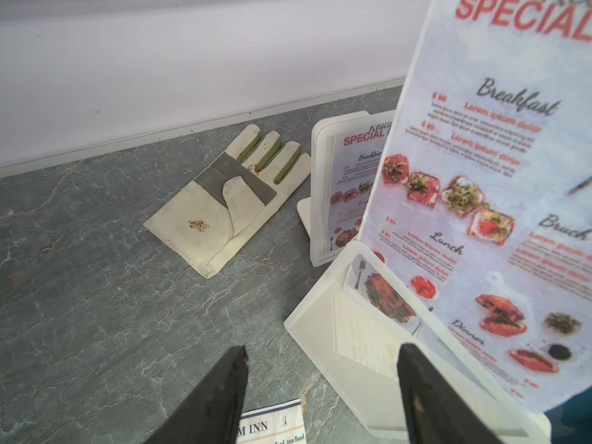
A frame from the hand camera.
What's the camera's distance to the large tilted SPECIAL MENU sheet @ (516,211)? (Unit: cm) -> 11.2 centimetres.
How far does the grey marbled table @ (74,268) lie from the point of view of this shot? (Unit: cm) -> 36.4 centimetres.
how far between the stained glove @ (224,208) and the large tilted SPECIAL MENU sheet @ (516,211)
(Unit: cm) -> 36.8 centimetres.
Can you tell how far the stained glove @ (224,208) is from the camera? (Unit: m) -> 0.408 metres.
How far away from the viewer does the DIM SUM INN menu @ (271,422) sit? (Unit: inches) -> 12.1 inches.
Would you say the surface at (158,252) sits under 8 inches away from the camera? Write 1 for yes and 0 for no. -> 0
